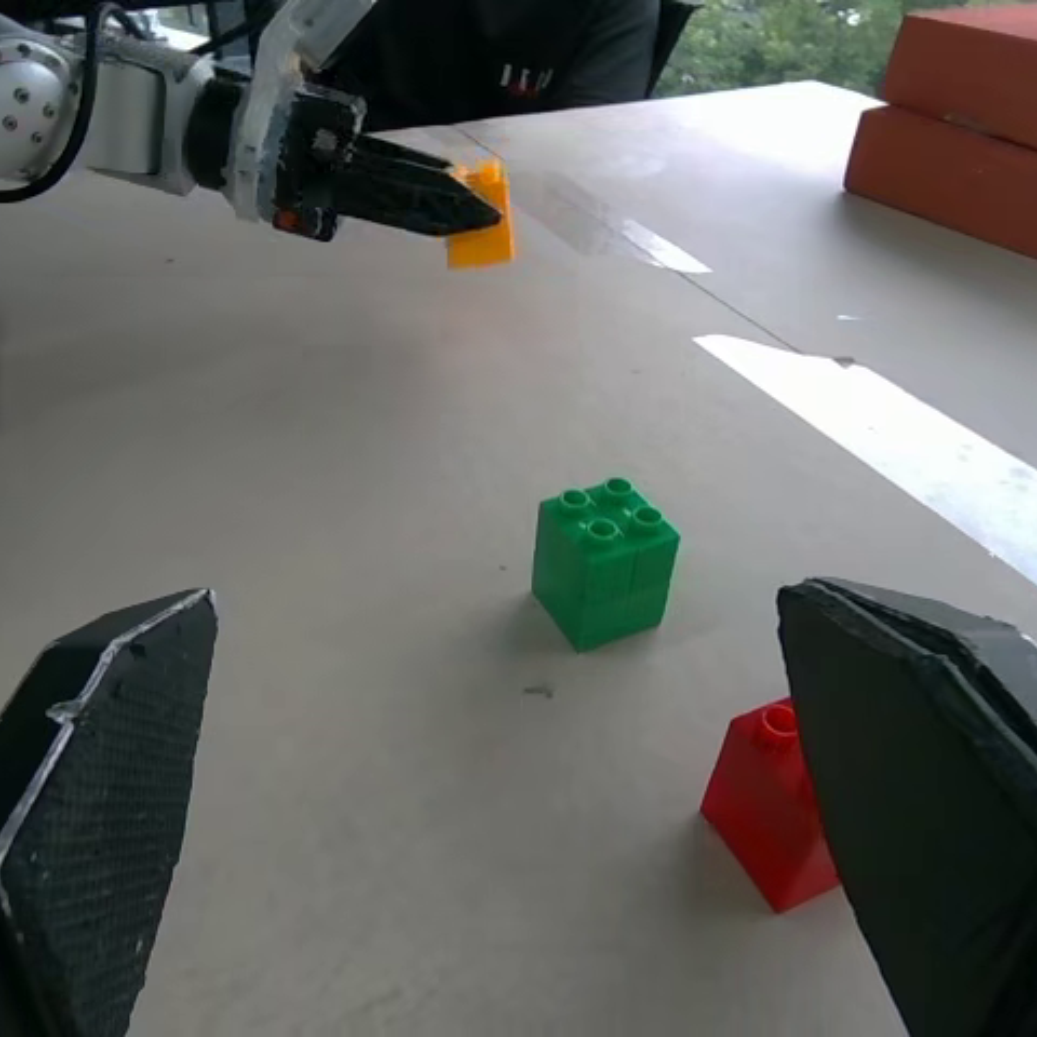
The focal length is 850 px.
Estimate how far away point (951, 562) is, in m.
0.285
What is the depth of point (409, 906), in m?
0.195
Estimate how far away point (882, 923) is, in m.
0.076
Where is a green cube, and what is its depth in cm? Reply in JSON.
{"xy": [605, 545], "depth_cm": 23.7}
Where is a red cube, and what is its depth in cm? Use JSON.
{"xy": [759, 798], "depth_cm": 18.7}
